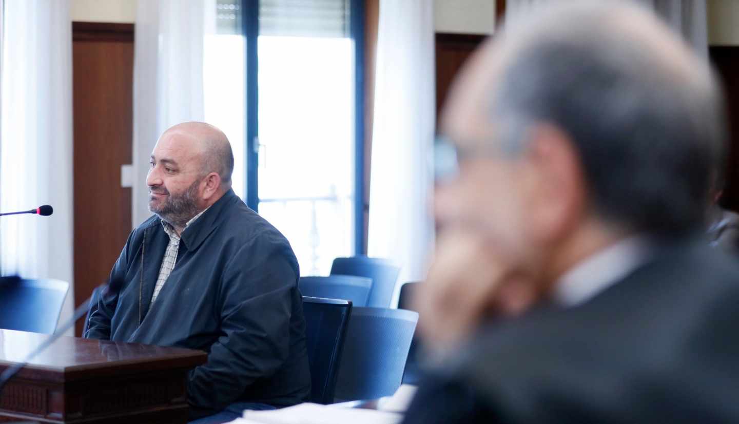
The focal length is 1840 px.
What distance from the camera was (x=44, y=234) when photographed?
1061cm

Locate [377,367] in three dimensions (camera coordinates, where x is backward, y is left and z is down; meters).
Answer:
(-5.51, -0.03, 0.47)

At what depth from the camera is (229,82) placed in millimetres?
12431

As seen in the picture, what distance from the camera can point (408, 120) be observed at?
13073 millimetres

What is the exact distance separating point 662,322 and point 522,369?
9cm

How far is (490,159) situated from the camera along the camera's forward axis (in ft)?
4.26

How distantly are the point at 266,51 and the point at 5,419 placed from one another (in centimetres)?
896

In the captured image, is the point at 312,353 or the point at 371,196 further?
the point at 371,196

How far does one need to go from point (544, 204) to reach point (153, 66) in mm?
10304

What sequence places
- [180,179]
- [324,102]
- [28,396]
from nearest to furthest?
[28,396], [180,179], [324,102]

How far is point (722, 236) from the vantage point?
7863 millimetres

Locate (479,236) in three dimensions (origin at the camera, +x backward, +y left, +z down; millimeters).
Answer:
(-1292, -77, 17)

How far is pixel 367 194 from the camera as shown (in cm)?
1375

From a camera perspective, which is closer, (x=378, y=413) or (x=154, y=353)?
(x=378, y=413)

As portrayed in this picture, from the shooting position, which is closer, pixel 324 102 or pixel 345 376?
pixel 345 376

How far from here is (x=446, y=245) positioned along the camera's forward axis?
133 cm

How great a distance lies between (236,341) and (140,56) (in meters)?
6.66

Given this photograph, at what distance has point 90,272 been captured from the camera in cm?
1162

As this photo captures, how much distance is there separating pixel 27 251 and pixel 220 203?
5017mm

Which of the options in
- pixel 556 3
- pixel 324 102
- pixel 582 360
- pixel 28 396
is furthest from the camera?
pixel 324 102

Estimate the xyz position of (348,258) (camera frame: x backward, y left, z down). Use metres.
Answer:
(-9.11, 0.10, 0.23)

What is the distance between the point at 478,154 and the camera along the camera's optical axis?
1.32 meters

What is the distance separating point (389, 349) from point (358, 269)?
353 cm
